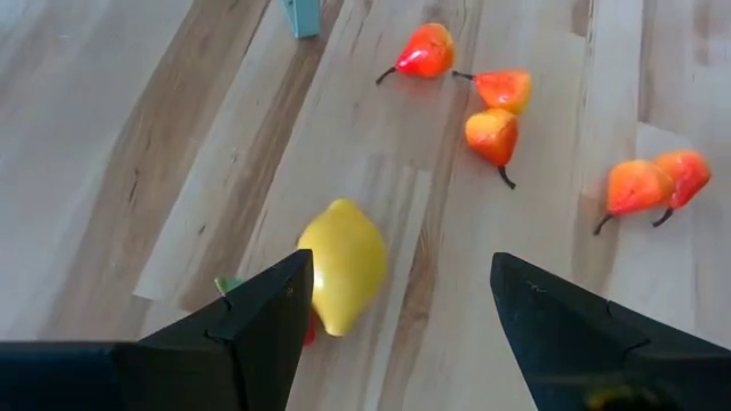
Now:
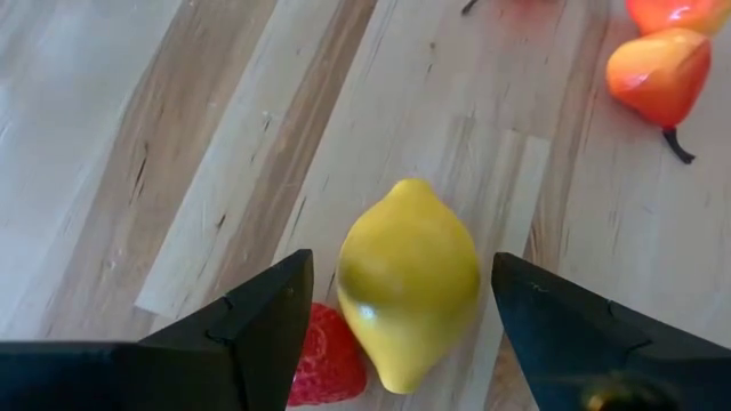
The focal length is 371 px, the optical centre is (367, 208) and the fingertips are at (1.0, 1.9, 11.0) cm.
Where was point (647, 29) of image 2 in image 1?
[488, 104]
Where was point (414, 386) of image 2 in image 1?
[348, 326]
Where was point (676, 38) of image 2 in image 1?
[499, 116]
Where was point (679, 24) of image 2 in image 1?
[502, 105]
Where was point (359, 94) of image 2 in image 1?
[304, 137]
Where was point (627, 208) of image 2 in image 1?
[480, 217]
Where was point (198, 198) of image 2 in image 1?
[182, 212]
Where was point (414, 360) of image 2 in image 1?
[348, 308]
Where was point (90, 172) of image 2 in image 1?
[88, 189]
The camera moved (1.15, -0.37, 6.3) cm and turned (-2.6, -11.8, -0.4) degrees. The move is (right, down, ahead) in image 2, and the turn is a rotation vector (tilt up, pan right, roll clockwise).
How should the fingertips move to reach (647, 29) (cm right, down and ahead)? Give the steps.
Same point in image 1: (488, 104)
Lens distortion: small
Without the rotation = (488, 104) rotated by (2.6, 11.8, 0.4) degrees = (584, 76)
Disparity in x = 584 - 647 = -63 px
Pixels from centre = 584 - 367 = 217 px
Depth = (focal length * move right - pixels from centre * move ahead) / disparity = (371 * 1.15 - 217 * 6.3) / (-63) = (426.65 - 1367.1) / (-63) = -940.45 / (-63) = 14.9 cm
Right of the camera ≈ 11.4 cm
Down from the camera ≈ -7.4 cm
From the fingertips = (right, down, depth) - fingertips = (11.4, -7.4, 14.9) - (1.0, 1.9, 11.0) = (10.4, -9.3, 3.9) cm
Is that point where the fingertips would close? no
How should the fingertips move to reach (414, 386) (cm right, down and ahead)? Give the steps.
Same point in image 1: (348, 326)
Lens distortion: small
Without the rotation = (348, 326) rotated by (2.6, 11.8, 0.4) degrees = (424, 309)
Disparity in y = 309 - 386 = -77 px
Pixels from centre = 309 - 208 = 101 px
Depth = (focal length * move down - pixels from centre * move ahead) / disparity = (371 * (-0.37) - 101 * 6.3) / (-77) = (-137.27 - 636.3) / (-77) = -773.57 / (-77) = 10.0 cm
Right of the camera = (x - centre x) * depth / focal length = (414 - 367) * 10.0 / 371 = 1.3 cm
Down from the camera = (y - centre y) * depth / focal length = (386 - 208) * 10.0 / 371 = 4.8 cm
From the fingertips = (right, down, depth) - fingertips = (1.3, 4.8, 10.0) - (1.0, 1.9, 11.0) = (0.3, 2.9, -1.0) cm
Is that point where the fingertips would close? no
